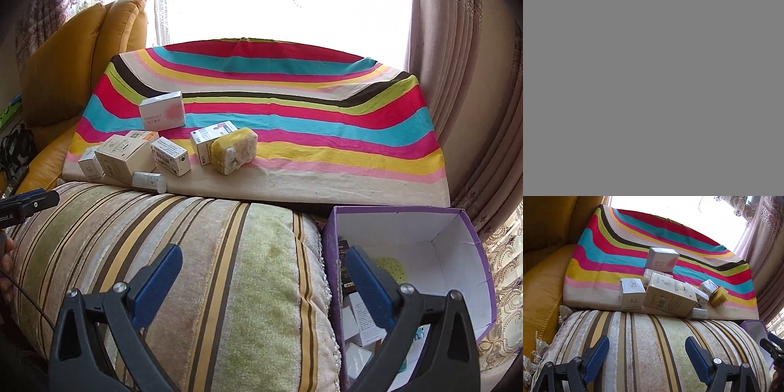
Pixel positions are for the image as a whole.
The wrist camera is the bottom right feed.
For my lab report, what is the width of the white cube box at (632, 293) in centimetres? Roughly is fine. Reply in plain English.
I'd put it at 4 centimeters.
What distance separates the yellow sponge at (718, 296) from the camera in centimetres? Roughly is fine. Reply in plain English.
Depth: 26 centimeters.
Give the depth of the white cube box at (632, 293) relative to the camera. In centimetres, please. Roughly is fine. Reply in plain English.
Approximately 18 centimeters.
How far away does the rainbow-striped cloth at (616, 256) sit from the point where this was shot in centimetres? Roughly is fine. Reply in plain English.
I'd estimate 33 centimeters.
